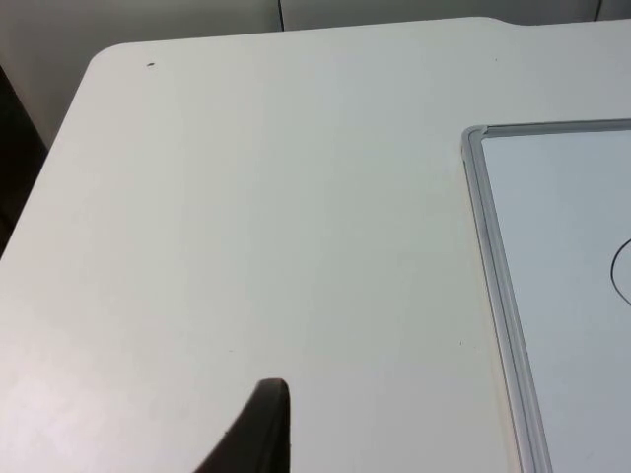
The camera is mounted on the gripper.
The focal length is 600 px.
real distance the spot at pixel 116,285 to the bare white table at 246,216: 12.5cm.
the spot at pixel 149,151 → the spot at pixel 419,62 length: 31.2cm.
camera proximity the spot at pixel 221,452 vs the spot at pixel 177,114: The spot at pixel 221,452.
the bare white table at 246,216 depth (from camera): 54.1cm.
